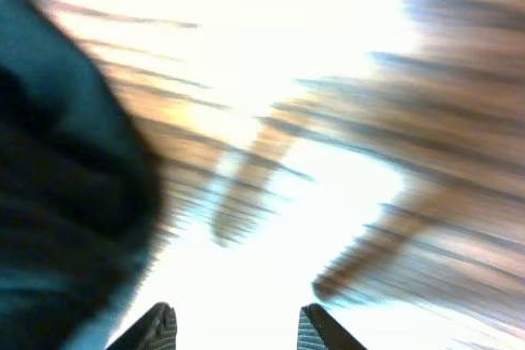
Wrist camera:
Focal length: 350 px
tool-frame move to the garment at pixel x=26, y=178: left: 6 centimeters, up: 3 centimeters, forward: 2 centimeters
